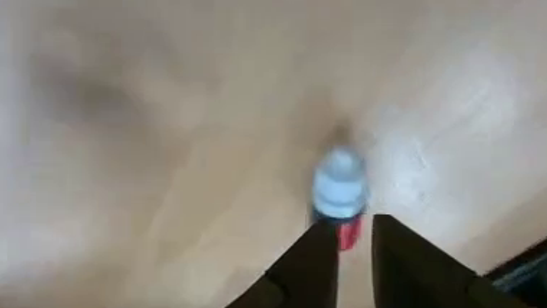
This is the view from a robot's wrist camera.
Checking: how far is the white cap located at [338, 186] from my camera right now in cm? A rough figure will do. That's 15 cm.
